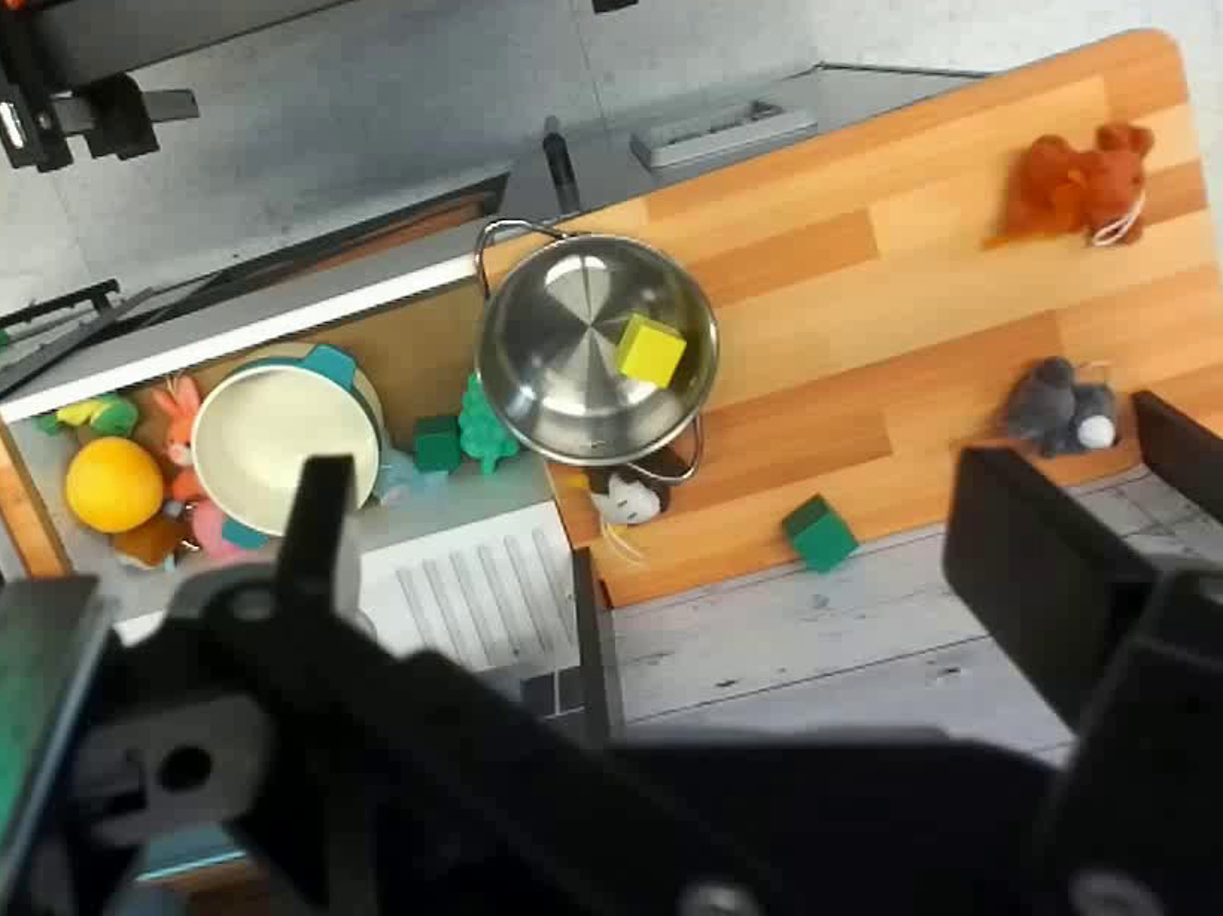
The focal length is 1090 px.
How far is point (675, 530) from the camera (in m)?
0.709
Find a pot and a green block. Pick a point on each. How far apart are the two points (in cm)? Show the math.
Pot: pixel (566, 364), depth ≈ 66.2 cm
Green block: pixel (820, 533), depth ≈ 68.6 cm
Difference across the image ≈ 19.3 cm
Depth difference = 68.6 - 66.2 = 2.4 cm
Distance = √(difference across the image² + depth difference²) = √(19.3² + 2.4²) = 19.4 cm
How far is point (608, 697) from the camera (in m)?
0.638
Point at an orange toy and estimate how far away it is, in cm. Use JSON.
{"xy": [1080, 186], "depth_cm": 61.0}
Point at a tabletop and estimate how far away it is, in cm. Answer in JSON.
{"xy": [887, 328], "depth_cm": 65.9}
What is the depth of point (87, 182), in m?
1.269
